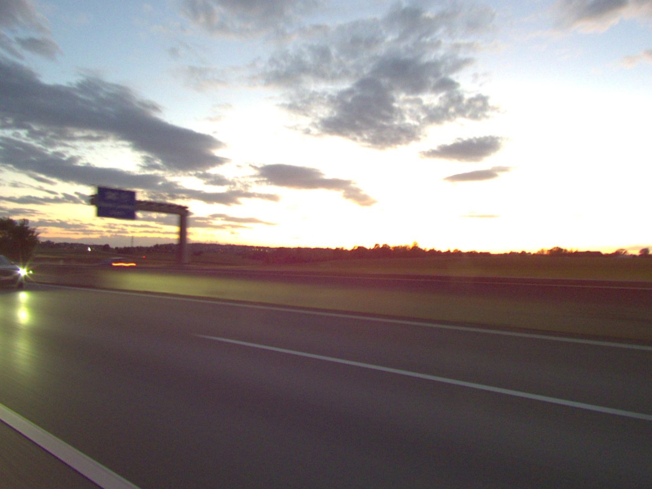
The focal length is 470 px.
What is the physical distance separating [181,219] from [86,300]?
37.7 meters

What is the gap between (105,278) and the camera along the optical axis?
18.9 m

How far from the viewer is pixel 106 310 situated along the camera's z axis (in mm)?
11813

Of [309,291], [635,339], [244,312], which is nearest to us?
[635,339]

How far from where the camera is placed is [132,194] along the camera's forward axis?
45189 millimetres

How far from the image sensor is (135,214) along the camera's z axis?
4547 centimetres

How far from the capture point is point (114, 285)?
18206 millimetres

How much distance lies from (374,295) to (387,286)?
0.41 m

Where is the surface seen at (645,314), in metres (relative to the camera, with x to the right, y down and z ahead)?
(5.17, 1.10, 8.02)

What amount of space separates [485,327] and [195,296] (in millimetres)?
9284

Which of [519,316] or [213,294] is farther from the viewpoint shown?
[213,294]

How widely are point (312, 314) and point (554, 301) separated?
4908 millimetres

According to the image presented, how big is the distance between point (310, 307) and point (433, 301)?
327cm

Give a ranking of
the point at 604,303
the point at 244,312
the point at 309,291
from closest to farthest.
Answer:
the point at 604,303
the point at 244,312
the point at 309,291

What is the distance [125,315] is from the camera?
10.8m

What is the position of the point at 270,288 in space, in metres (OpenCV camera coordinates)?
(-1.58, 1.21, 13.12)

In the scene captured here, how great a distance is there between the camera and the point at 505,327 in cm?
900

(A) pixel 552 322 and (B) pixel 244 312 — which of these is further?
(B) pixel 244 312

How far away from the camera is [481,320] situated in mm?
9409

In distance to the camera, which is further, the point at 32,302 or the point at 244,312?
the point at 32,302

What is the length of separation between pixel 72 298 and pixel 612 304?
49.6ft

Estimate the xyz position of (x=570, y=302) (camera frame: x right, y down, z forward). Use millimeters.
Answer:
(4342, 1007, 8695)

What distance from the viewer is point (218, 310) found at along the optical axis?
1174 cm
